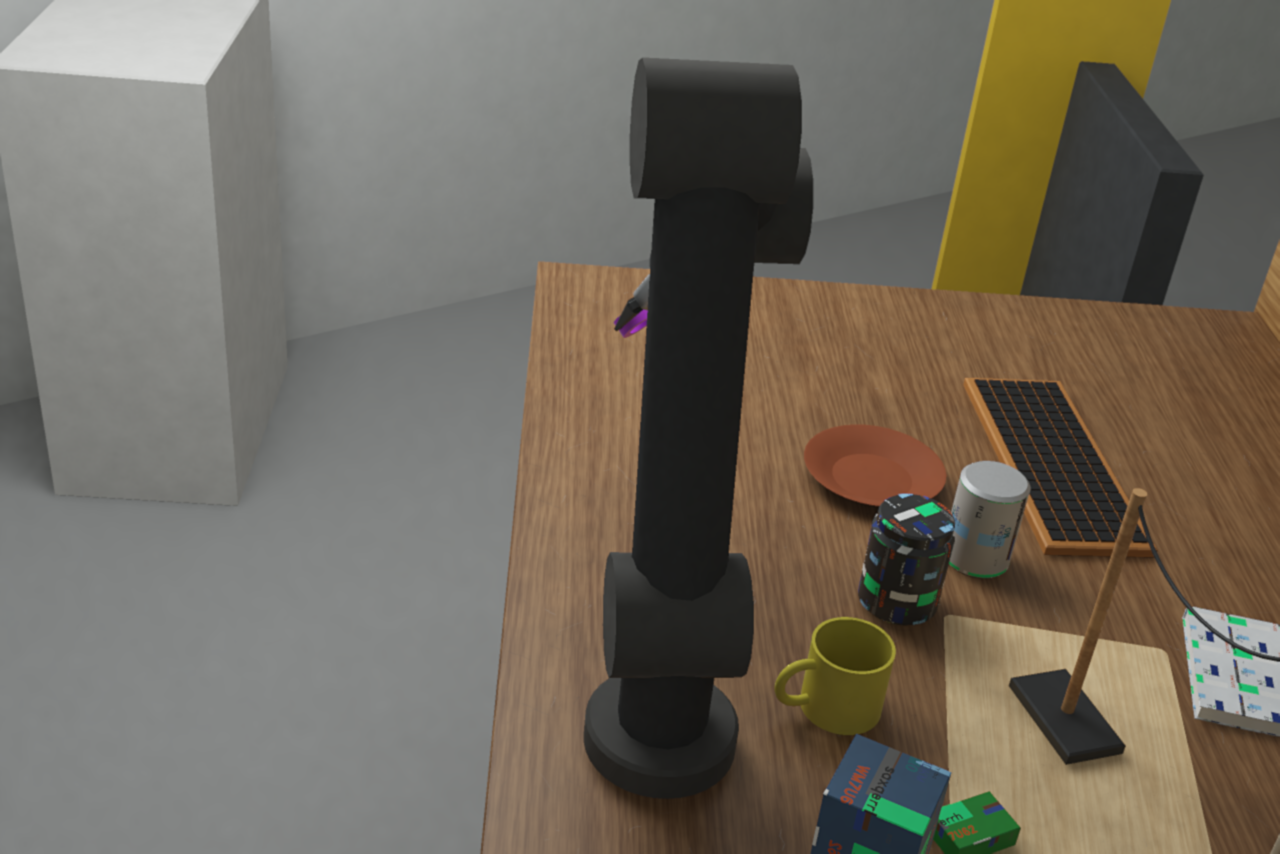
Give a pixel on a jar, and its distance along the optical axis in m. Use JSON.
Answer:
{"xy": [907, 559], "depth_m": 1.488}

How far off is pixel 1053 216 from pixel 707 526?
6.649 feet

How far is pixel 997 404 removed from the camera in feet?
6.217

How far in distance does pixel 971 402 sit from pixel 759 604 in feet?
1.741

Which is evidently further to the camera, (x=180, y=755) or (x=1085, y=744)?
(x=180, y=755)

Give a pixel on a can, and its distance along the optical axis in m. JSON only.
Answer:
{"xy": [987, 518], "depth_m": 1.571}

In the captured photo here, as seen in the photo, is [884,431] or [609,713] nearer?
[609,713]

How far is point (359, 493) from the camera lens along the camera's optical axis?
3.191m

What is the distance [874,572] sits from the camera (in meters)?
1.522

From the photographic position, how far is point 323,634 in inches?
110.72

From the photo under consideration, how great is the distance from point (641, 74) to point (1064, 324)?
3.871 ft

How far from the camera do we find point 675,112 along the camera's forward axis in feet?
3.577

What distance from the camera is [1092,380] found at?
2001 mm

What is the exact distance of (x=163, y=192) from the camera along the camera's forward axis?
8.927 feet

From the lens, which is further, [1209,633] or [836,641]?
[1209,633]

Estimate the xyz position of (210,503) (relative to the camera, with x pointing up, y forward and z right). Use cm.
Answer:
(-16.0, 310.9, -89.7)

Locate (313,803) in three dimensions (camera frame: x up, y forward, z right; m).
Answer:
(-0.624, 2.468, -0.542)

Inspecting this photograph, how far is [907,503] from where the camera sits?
1.525 metres

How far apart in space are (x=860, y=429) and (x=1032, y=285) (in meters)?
1.456
